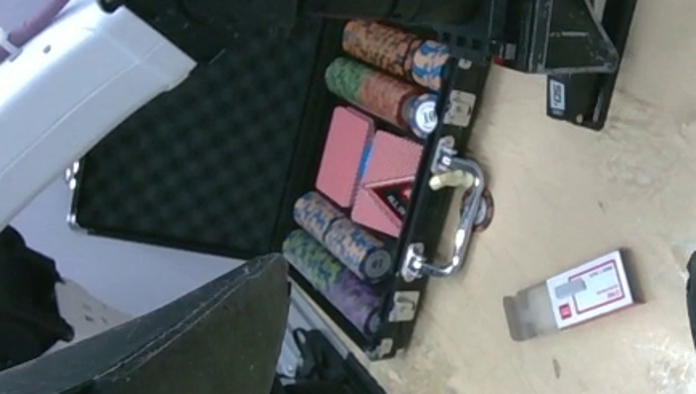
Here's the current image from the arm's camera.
Can you tell how far the surface at (569,293) is from the camera?
(A) 1018 mm (B) 474 mm
=> (B)
Can you tell how far the surface at (131,198) is from the camera?
(A) 773 mm (B) 2488 mm (C) 1387 mm
=> (A)
Can you tell how far the surface at (405,71) is from the camera?
(A) 986 mm (B) 621 mm
=> (B)
Can you tell how far the surface at (577,94) is from the camera?
(A) 459 mm (B) 237 mm (C) 122 mm
=> (A)
Can you tell how far the surface at (97,381) is from the camera?
(A) 266 mm (B) 154 mm (C) 89 mm
=> (C)
Can you tell how far the surface at (590,184) is from the camera?
(A) 2206 mm (B) 482 mm (C) 1031 mm (D) 225 mm
=> (B)
